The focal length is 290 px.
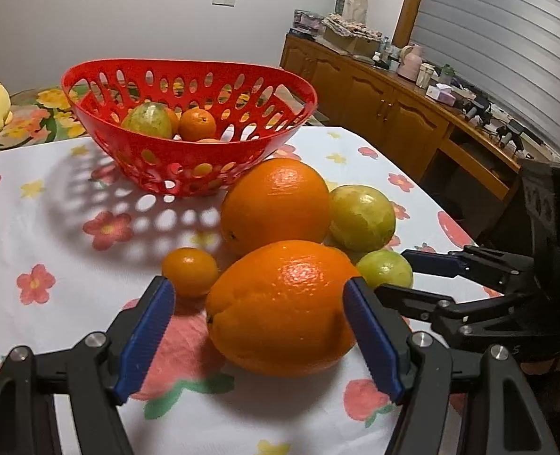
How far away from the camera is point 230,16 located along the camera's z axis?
5.556 feet

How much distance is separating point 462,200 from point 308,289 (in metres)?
1.770

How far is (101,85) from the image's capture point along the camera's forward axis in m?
0.242

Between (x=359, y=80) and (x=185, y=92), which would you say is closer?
(x=185, y=92)

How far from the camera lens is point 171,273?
0.564ft

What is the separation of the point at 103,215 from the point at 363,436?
26.3cm

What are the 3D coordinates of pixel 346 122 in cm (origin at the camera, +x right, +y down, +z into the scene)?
(43.4, -66.2, 173.2)

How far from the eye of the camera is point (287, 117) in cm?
29.1

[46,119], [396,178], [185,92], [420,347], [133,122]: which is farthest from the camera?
[46,119]

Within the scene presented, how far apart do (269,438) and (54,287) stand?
17.3 cm

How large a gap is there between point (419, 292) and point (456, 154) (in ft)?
4.313

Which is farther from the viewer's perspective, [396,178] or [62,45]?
[62,45]

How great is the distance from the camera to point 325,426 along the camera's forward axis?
0.484ft

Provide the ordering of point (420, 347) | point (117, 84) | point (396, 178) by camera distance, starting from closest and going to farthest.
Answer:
point (420, 347) → point (117, 84) → point (396, 178)

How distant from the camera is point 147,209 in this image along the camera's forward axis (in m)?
0.238

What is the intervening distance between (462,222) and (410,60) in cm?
103.1

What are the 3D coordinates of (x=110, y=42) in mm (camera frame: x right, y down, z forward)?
(-1135, -1234, 1402)

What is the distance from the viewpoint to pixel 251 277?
0.441 ft

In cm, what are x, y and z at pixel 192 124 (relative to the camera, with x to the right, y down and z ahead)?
(-9.9, -11.7, 30.6)

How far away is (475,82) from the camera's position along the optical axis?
1.313m

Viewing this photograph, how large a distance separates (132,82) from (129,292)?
25.7cm

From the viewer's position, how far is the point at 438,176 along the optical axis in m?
1.442
